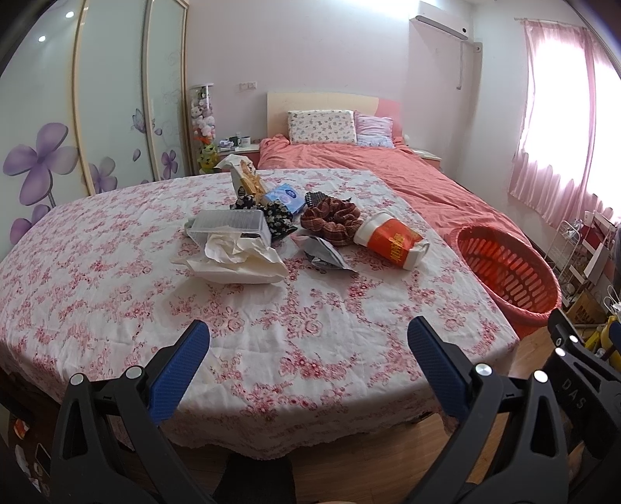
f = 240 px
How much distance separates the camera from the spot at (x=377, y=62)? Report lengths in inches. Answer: approximately 77.3 inches
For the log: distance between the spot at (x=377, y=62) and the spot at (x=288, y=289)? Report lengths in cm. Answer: approximately 286.6 centimetres
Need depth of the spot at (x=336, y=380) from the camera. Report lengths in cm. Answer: approximately 17.8 centimetres
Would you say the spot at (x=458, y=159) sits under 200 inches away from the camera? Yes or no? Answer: yes
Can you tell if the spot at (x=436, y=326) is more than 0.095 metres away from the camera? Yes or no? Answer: yes
